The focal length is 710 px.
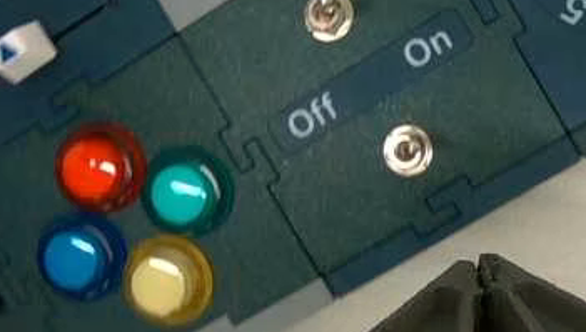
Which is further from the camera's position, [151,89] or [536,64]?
[151,89]

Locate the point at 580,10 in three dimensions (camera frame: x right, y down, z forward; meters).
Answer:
(0.096, -0.053, 0.225)

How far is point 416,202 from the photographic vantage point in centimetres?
24.7

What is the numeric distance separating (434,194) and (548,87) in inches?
2.12

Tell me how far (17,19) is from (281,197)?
117 mm

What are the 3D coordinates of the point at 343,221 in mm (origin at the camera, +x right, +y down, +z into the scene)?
(19, 20, 255)

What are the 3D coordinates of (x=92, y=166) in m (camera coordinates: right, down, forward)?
(-0.069, 0.000, 0.270)

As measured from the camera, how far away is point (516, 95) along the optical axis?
23.4 centimetres

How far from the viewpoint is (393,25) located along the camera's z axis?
24.4cm

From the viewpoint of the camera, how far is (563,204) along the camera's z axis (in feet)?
1.03

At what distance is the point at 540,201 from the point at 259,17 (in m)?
0.15

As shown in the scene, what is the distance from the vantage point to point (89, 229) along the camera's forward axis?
0.911ft

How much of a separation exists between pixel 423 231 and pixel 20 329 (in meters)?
0.16

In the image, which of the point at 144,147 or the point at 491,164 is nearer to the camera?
the point at 491,164

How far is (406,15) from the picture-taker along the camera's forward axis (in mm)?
243

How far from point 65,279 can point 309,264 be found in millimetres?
88

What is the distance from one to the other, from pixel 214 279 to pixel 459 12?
0.13 meters

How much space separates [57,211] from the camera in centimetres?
28.5

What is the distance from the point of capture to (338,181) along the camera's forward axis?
254 mm

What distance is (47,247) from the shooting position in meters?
0.28
